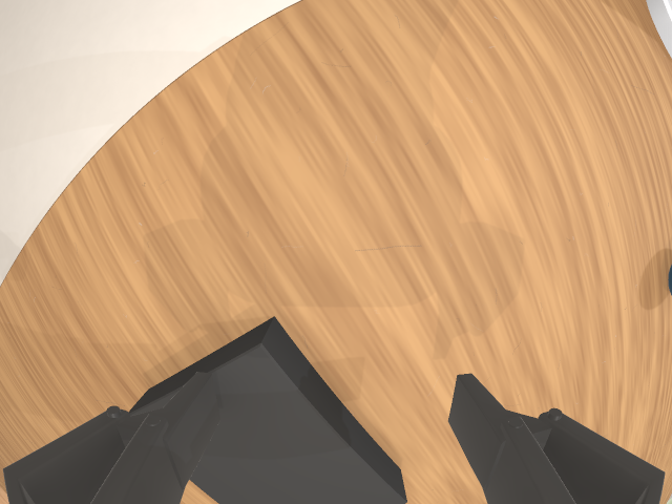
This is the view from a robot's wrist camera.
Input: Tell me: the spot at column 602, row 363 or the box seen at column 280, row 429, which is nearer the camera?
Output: the box seen at column 280, row 429
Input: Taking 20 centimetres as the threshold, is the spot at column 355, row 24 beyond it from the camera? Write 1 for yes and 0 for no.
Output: 0
